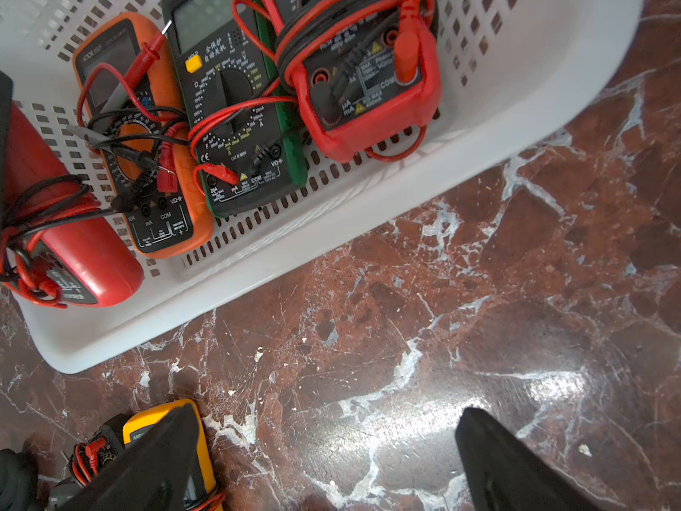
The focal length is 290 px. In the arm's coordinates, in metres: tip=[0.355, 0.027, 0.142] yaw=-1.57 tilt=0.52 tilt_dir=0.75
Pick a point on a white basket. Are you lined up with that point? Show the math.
White basket: at (532, 50)
Going straight down, the gripper lands at: (392, 308)
Gap right in the image ≈ 0.060 m
Gap up in the image ≈ 0.116 m
Image right, in the arm's axes = (cos(yaw), sin(yaw)) = (cos(-1.57), sin(-1.57)) = (0.001, -1.000)
Image up, in the arm's axes = (-sin(yaw), cos(yaw)) = (1.000, 0.001)
Move = gap right · image right + gap up · image up = 0.060 · (0.001, -1.000) + 0.116 · (1.000, 0.001) = (0.116, -0.060) m
Target = tip + move = (0.355, 0.027) + (0.116, -0.060) = (0.471, -0.033) m
Distance to move = √(0.116² + (-0.060)²) = 0.131 m
Lined up (within 0.02 m)? 0.131 ≥ 0.02, so no
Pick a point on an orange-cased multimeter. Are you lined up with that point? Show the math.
Orange-cased multimeter: at (168, 219)
Going straight down, the gripper lands at: (392, 308)
Gap right in the image ≈ -0.175 m
Gap up in the image ≈ 0.062 m
Image right, in the arm's axes = (cos(yaw), sin(yaw)) = (cos(-1.57), sin(-1.57)) = (0.001, -1.000)
Image up, in the arm's axes = (-sin(yaw), cos(yaw)) = (1.000, 0.001)
Move = gap right · image right + gap up · image up = -0.175 · (0.001, -1.000) + 0.062 · (1.000, 0.001) = (0.062, 0.175) m
Target = tip + move = (0.355, 0.027) + (0.062, 0.175) = (0.417, 0.202) m
Distance to move = √(0.062² + 0.175²) = 0.186 m
Lined up (within 0.02 m)? 0.186 ≥ 0.02, so no
